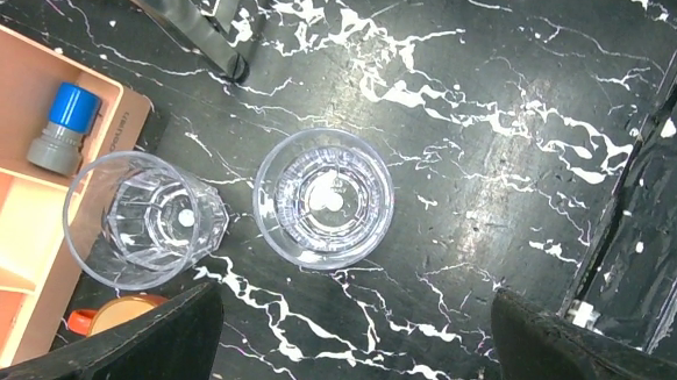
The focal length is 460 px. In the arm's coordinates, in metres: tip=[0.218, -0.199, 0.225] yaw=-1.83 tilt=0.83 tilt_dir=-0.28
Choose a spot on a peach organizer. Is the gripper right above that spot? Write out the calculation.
Peach organizer: at (37, 271)
Spot straight below the gripper: (353, 262)
Error right in the image ≈ -0.238 m
Error up in the image ≈ -0.012 m
Image right, in the arm's axes = (cos(yaw), sin(yaw)) = (cos(-1.83), sin(-1.83)) = (-0.256, -0.967)
Image up, in the arm's axes = (-sin(yaw), cos(yaw)) = (0.967, -0.256)
Move = error right × image right + error up × image up = -0.238 × (-0.256, -0.967) + (-0.012) × (0.967, -0.256) = (0.049, 0.233) m
New position = tip + move = (0.218, -0.199) + (0.049, 0.233) = (0.267, 0.034) m
Length of the move = √(0.049² + 0.233²) = 0.238 m
Lined up (within 0.02 m)? 0.238 ≥ 0.02, so no
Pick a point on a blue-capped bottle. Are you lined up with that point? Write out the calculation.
Blue-capped bottle: at (56, 149)
Spot straight below the gripper: (353, 262)
Error right in the image ≈ -0.217 m
Error up in the image ≈ 0.078 m
Image right, in the arm's axes = (cos(yaw), sin(yaw)) = (cos(-1.83), sin(-1.83)) = (-0.256, -0.967)
Image up, in the arm's axes = (-sin(yaw), cos(yaw)) = (0.967, -0.256)
Move = error right × image right + error up × image up = -0.217 × (-0.256, -0.967) + 0.078 × (0.967, -0.256) = (0.131, 0.190) m
New position = tip + move = (0.218, -0.199) + (0.131, 0.190) = (0.349, -0.009) m
Length of the move = √(0.131² + 0.190²) = 0.231 m
Lined up (within 0.02 m)? 0.231 ≥ 0.02, so no
